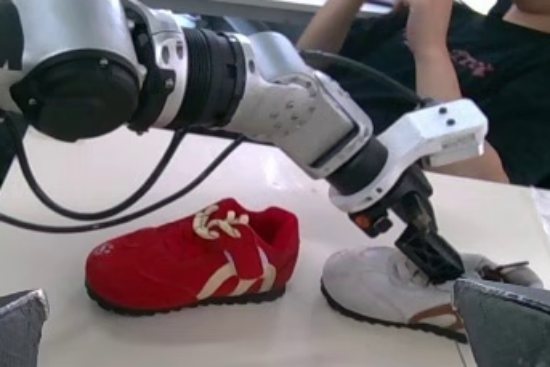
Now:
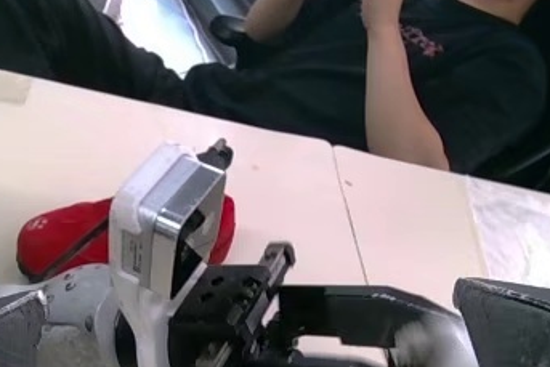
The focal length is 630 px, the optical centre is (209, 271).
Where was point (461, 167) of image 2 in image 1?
[523, 180]
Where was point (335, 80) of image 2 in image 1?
[386, 107]
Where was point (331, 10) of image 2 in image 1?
[374, 42]
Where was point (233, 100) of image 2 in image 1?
hidden
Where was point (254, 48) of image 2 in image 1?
hidden
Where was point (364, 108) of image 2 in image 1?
hidden
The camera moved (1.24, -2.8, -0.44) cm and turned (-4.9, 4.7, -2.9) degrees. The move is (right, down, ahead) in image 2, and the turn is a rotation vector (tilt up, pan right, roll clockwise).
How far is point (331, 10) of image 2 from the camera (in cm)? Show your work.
In image 1: (374, 42)
Lens distortion: small
Corrected for the turn = (374, 42) rotated by (4.9, -4.7, 2.9) degrees = (337, -8)
Disparity in y = -8 − 10 = -18 px
Pixels from centre = -8 − 271 = -279 px
Depth = (focal length × move down − pixels from centre × move ahead) / disparity = (630 × (-2.8) − (-279) × (-0.44)) / (-18) = (-1764 − 122.76) / (-18) = -1886.76 / (-18) = 104.8 cm
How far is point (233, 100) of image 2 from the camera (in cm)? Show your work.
In image 1: hidden, so can't triangulate
Depth by eye ≈ 99.7 cm
